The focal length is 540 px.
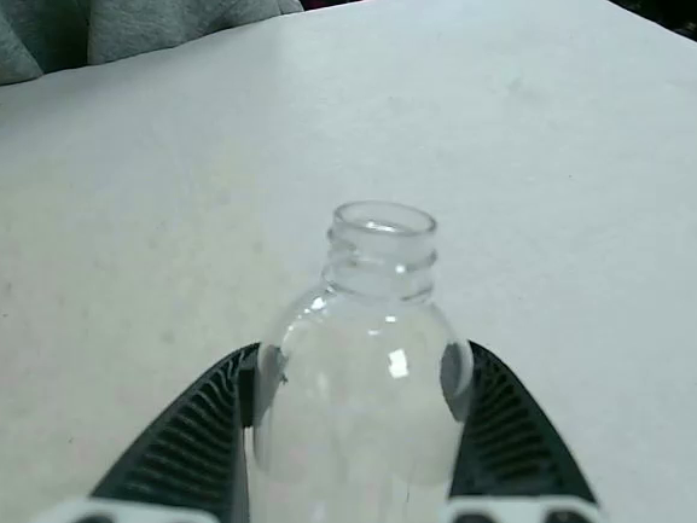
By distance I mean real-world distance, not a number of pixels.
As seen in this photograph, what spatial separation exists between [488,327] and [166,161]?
21.3 centimetres

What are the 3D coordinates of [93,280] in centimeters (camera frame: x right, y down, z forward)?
(-12.5, 1.0, 27.0)

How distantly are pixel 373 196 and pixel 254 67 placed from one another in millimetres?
162

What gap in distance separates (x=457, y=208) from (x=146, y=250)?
167 mm

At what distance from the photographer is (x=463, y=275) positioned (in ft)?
0.881

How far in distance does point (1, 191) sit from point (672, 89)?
43.3cm

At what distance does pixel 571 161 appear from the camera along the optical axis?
327mm

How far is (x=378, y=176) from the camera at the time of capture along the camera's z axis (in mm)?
321

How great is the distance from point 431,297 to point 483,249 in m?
0.052

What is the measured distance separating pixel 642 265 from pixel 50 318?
28.6cm

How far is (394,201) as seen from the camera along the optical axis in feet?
1.003

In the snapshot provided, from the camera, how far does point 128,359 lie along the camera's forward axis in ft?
0.788

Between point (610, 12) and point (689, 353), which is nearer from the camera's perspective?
point (689, 353)

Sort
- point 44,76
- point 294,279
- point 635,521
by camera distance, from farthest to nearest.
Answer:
point 44,76, point 294,279, point 635,521

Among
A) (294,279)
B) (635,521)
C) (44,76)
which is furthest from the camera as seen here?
(44,76)

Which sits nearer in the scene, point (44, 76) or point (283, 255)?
point (283, 255)

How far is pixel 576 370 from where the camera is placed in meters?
0.230

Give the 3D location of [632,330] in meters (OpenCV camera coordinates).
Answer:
(0.128, 0.031, 0.243)

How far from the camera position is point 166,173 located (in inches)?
12.73

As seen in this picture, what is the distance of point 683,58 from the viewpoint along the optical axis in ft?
1.323

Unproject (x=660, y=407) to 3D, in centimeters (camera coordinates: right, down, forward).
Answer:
(12.6, 5.9, 21.7)

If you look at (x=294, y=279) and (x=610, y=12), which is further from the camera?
(x=610, y=12)

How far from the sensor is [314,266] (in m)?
0.273
